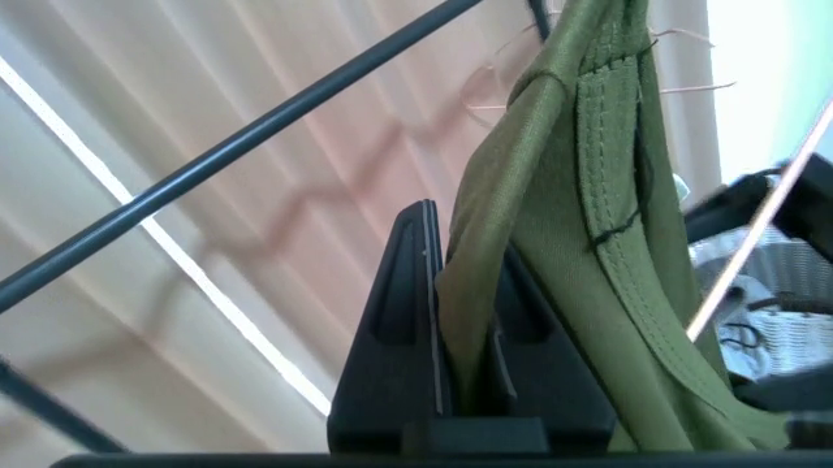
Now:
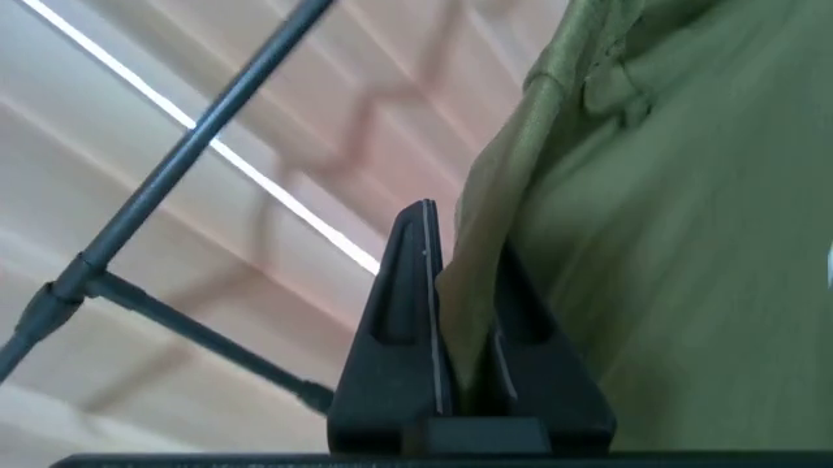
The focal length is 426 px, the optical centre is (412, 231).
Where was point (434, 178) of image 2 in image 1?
[348, 277]
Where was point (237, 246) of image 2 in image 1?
[131, 317]
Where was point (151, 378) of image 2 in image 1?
out of view
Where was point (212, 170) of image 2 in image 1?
[125, 236]
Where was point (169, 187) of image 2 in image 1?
[80, 259]
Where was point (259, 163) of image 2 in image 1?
[178, 237]
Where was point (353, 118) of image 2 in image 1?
[283, 209]
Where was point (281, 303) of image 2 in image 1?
[162, 381]
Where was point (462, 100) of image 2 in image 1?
[387, 211]
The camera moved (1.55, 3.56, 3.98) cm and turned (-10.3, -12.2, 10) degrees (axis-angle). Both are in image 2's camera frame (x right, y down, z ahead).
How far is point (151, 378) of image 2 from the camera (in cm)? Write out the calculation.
Same point in image 1: out of view, so can't triangulate
Estimated depth ~ 59.6 cm
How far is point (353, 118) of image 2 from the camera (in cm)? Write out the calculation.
Same point in image 1: (283, 209)
Lens distortion: small
Corrected for the turn = (283, 209) rotated by (10.3, 12.2, -10) degrees = (367, 148)
Parallax in y = 148 - 118 = 30 px
Pixels from centre = 148 - 231 = -83 px
Depth = (focal length * move down - pixels from centre * move ahead) / parallax = (426 * 3.56 - (-83) * 3.98) / 30 = (1516.56 - (-330.34)) / 30 = 1846.9 / 30 = 61.6 cm
